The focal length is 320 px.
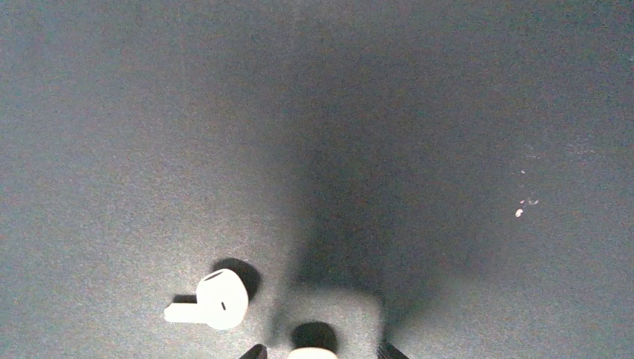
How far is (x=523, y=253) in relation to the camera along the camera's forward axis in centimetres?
10.0

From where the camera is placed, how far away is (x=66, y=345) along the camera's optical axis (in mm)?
123

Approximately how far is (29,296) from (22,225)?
28 millimetres

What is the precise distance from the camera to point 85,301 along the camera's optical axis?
11.9cm

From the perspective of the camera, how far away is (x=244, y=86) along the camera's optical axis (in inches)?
3.87

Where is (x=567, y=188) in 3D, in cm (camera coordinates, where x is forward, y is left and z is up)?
(9.5, -7.6, -0.2)

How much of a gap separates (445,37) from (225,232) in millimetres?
90

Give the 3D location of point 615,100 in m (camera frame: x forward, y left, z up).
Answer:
(0.090, -0.085, 0.022)

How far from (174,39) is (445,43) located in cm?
8.0

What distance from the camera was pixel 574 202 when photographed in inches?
3.78

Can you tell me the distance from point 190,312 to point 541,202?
0.392 feet

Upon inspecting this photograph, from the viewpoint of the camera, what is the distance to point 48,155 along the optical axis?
0.109 meters

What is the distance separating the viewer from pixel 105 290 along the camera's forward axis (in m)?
0.117

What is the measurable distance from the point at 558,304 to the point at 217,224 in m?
0.113

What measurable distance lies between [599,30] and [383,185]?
0.071 meters

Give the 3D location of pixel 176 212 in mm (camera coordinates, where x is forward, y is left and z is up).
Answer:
(108, 46, -11)

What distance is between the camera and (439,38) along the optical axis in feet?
0.298

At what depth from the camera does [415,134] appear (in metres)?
0.097
